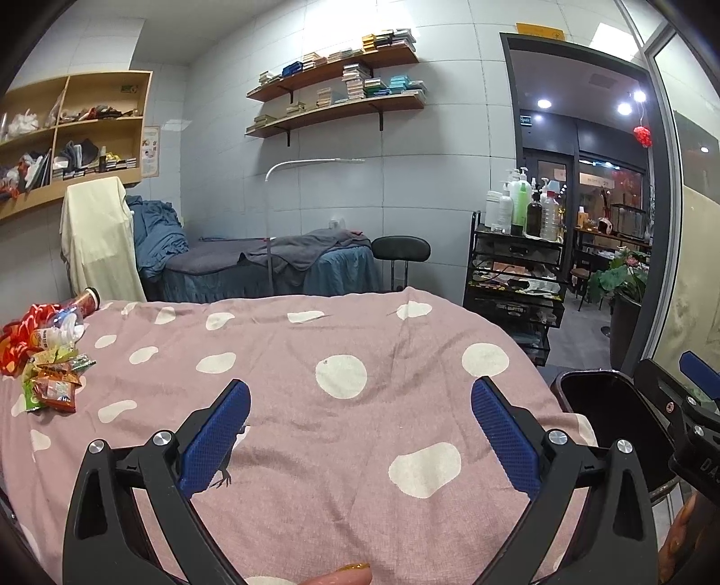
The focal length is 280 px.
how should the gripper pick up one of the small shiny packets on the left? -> pinch it gently by an edge so the wrapper doesn't burst and the contents don't get crushed.
What's the camera's distance to the spot at pixel (244, 145)? Answer in cm. -> 178 centimeters
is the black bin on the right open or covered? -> open at the top
Please tell me whether the spot at pixel (438, 125) or the pink spotted blanket at (351, 432) is farther from the camera. -> The spot at pixel (438, 125)
Give the 3D distance separating the pink spotted blanket at (351, 432) and the spot at pixel (209, 114). Answer in cm. -> 284 centimeters
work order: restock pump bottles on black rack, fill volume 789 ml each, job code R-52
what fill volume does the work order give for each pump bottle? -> 789 ml
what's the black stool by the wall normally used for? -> it's for someone to sit on.
